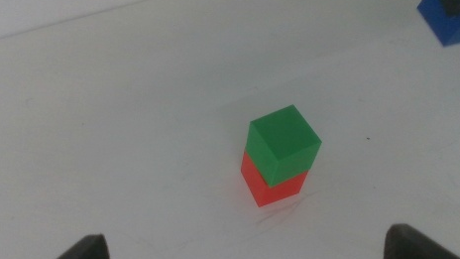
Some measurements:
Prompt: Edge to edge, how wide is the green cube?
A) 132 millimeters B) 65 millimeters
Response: B)

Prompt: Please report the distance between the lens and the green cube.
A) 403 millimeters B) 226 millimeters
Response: A)

